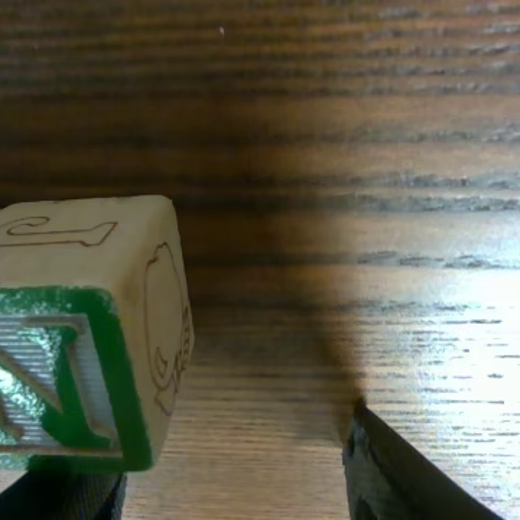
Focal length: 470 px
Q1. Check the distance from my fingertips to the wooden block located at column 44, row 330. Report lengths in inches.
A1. 2.1

